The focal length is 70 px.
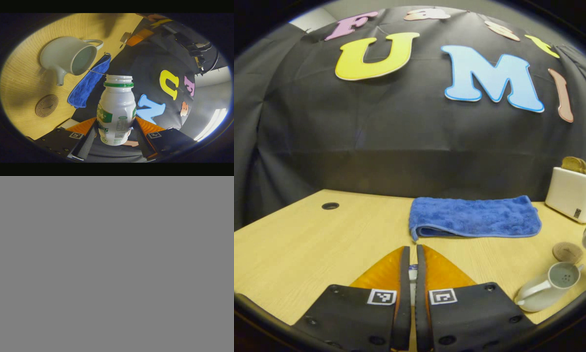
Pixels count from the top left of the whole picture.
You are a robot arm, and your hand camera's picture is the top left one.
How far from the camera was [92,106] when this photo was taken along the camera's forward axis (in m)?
0.430

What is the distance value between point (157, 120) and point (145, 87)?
0.342 meters

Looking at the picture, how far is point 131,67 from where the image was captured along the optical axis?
549 millimetres

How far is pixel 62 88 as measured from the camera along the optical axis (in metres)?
0.177

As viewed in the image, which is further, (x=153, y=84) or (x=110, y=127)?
(x=153, y=84)

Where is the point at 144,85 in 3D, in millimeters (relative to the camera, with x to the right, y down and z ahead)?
(213, -28, 538)

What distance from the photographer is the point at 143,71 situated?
0.548 metres

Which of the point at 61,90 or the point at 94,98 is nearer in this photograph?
the point at 61,90

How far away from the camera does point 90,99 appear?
1.439ft

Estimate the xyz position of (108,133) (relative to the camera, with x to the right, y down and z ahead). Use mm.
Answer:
(-12, 87, 102)

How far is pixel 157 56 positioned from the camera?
1.769ft

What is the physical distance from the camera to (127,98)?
100mm

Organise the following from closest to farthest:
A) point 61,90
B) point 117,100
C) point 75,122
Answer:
point 117,100, point 61,90, point 75,122

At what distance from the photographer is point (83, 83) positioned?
0.880ft

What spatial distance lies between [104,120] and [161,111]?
59.5 centimetres

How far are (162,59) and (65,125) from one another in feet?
3.057

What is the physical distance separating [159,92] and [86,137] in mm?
606

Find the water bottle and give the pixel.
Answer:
[116,110]
